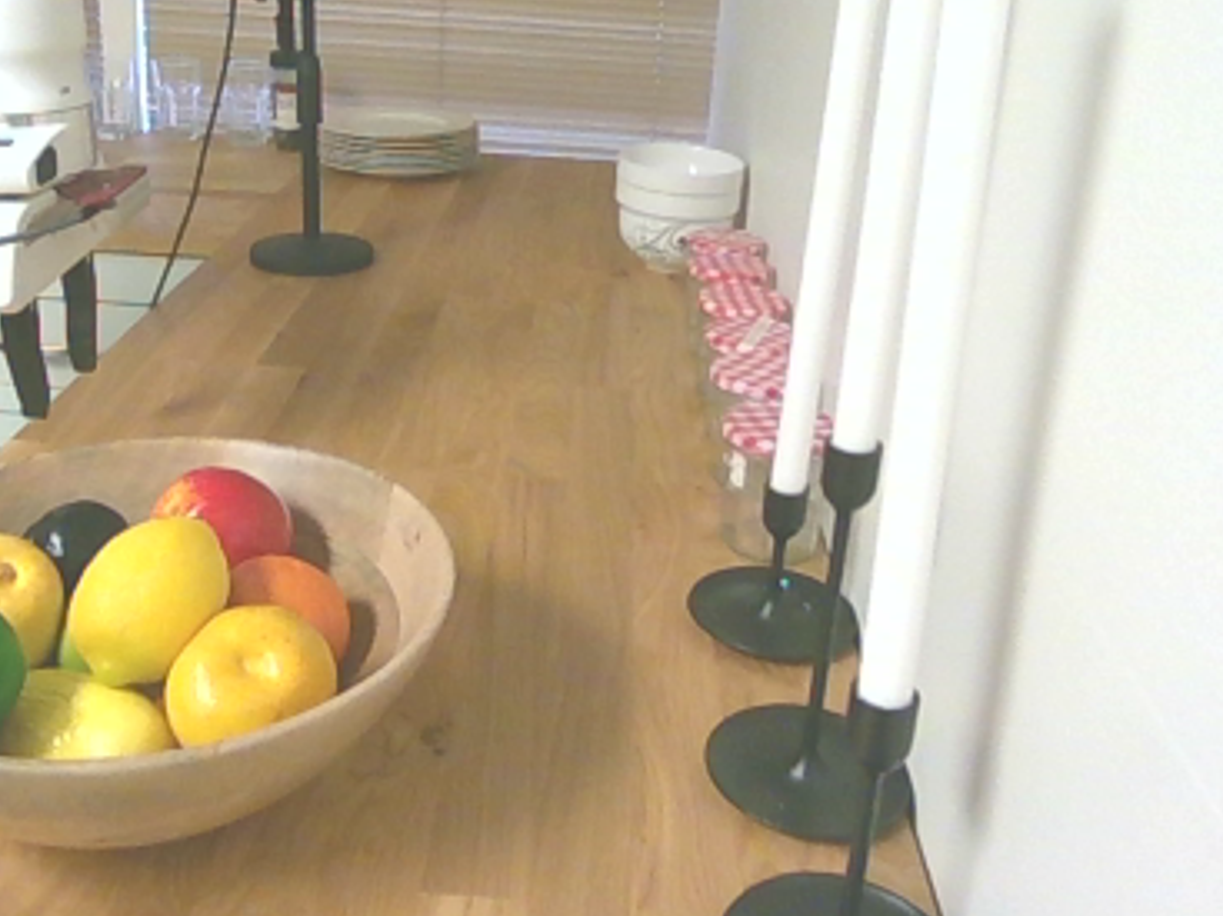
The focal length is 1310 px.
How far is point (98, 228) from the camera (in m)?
1.008
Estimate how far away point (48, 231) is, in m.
0.918
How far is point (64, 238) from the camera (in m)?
0.946
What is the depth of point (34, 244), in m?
0.897
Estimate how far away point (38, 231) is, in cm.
90.6
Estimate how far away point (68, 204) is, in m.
0.956
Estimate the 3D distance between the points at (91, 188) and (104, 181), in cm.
2.1
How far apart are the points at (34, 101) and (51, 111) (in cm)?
1.6
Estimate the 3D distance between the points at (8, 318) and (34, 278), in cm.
3.6
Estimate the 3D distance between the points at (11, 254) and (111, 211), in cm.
18.4
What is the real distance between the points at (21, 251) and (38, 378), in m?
0.104
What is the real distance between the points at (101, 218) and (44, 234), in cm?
10.3
